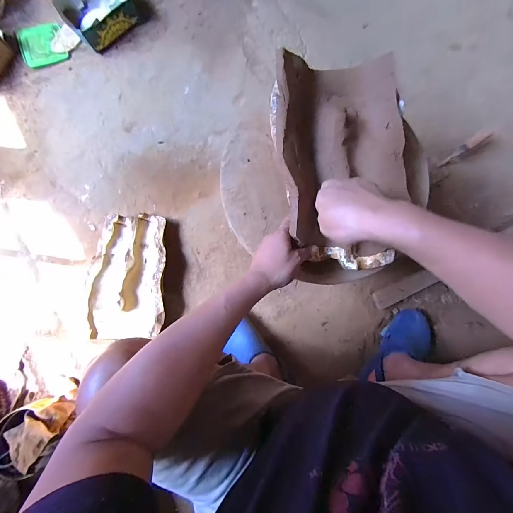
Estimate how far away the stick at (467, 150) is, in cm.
78.4
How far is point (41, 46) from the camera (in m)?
0.80
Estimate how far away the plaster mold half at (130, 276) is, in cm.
74.1
